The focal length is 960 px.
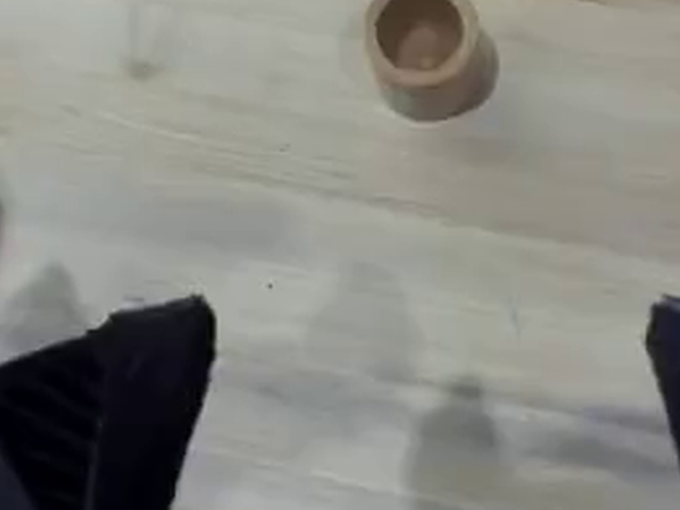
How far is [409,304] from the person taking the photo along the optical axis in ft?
1.672

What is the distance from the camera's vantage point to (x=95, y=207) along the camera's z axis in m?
0.545

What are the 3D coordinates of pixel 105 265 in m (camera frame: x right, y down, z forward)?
(-0.127, 0.006, 0.539)

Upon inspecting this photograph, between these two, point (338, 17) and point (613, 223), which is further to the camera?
point (338, 17)

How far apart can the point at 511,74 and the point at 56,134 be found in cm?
25.7

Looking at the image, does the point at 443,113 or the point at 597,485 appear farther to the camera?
the point at 443,113

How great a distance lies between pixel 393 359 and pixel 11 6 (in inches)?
11.83

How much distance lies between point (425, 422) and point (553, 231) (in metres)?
0.122

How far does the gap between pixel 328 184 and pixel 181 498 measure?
18.4 cm

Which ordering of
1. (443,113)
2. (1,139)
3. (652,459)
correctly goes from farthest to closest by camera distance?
(1,139) → (443,113) → (652,459)

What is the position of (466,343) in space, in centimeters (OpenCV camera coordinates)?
(6.7, 4.7, 50.2)

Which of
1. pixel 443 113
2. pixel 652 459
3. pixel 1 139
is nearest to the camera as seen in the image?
pixel 652 459

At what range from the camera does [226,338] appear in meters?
0.522

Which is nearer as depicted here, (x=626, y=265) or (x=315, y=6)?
(x=626, y=265)

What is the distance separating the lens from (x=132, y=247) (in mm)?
538

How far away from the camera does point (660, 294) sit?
0.489m

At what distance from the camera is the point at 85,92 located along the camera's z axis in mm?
556

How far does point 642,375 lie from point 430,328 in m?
0.113

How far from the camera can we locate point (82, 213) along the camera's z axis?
545 mm

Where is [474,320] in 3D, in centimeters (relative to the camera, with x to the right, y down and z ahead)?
(7.2, 3.5, 50.3)

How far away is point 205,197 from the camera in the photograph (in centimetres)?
53.6

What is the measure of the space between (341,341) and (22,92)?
0.762 ft

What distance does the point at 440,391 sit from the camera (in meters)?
0.500
